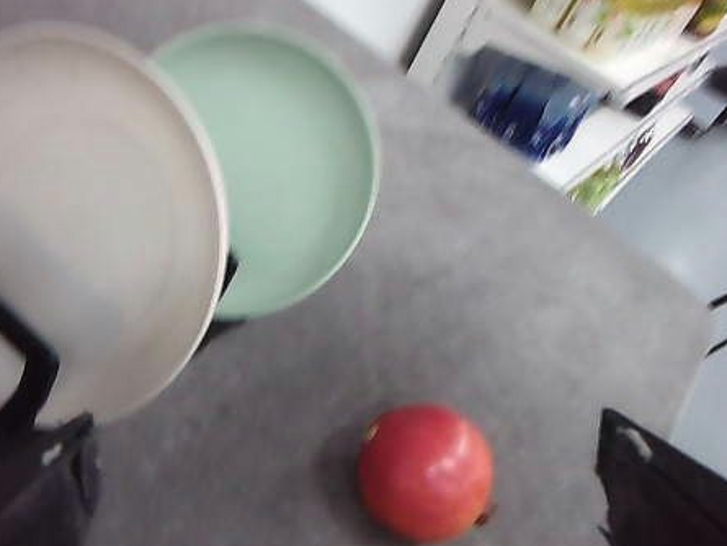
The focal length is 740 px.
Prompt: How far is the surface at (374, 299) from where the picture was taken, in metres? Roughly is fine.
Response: 0.63 m

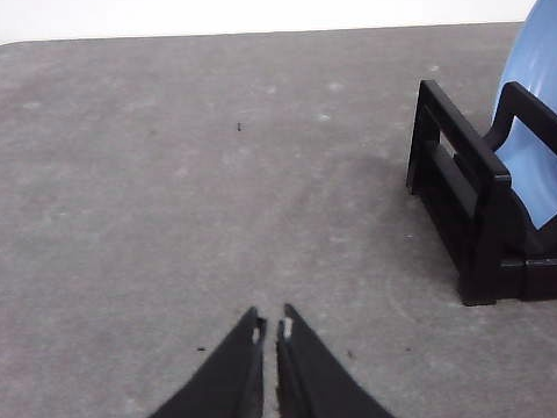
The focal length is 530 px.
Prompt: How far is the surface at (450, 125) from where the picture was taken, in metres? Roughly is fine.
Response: 0.30 m

